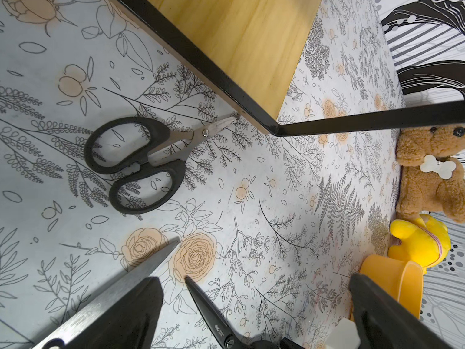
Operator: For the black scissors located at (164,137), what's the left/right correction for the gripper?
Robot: 61 mm to the left
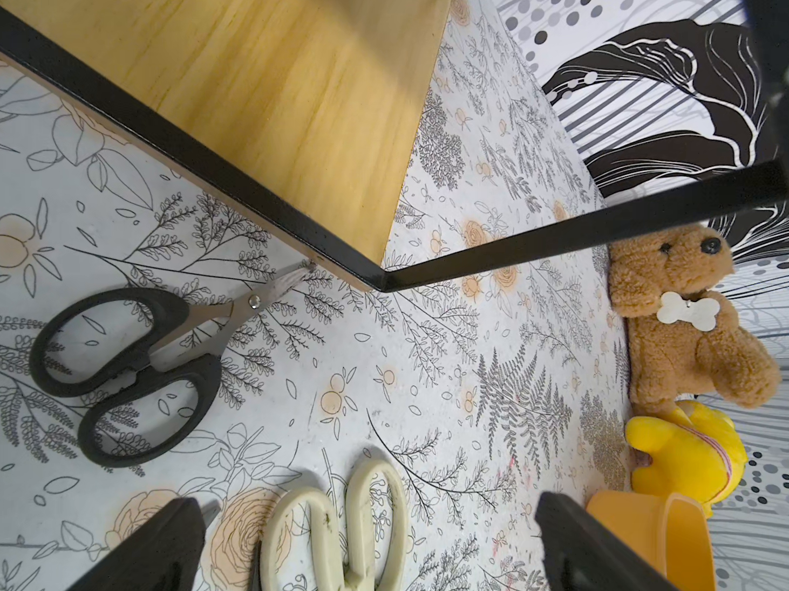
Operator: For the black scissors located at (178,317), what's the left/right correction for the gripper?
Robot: 73 mm to the left
